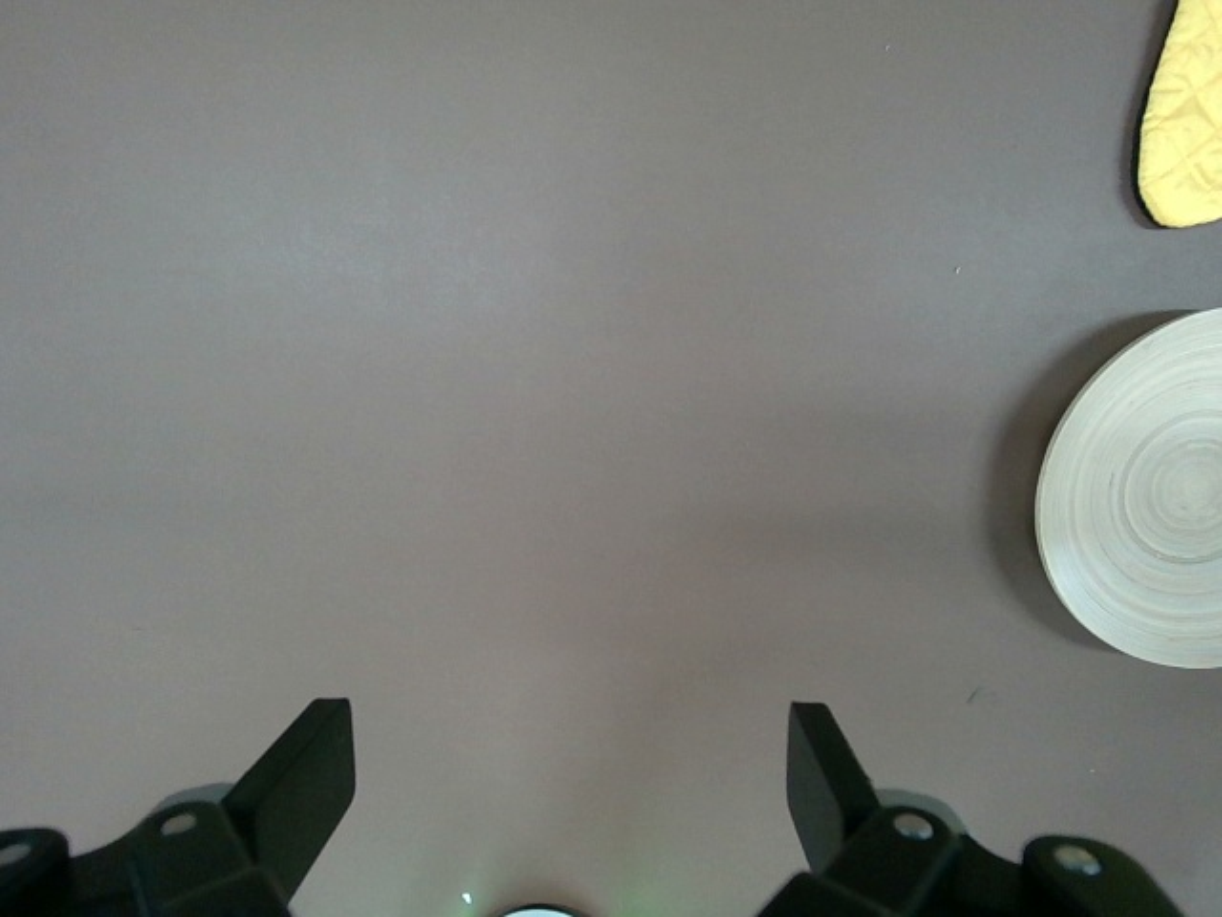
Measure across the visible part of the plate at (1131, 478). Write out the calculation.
Real size ≈ 26.3 cm
Edges: (1129, 346), (1129, 652)
Apparent size = 652 − 346 = 306 px
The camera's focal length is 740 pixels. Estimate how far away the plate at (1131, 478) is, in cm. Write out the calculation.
Depth = focal length × real size / apparent size = 740 × 26.3 / 306 = 63.6 cm
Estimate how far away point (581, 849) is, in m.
0.709
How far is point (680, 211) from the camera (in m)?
0.596
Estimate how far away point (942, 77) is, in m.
0.574
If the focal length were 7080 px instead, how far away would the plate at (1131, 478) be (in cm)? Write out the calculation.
Depth = focal length × real size / apparent size = 7080 × 26.3 / 306 = 608.5 cm
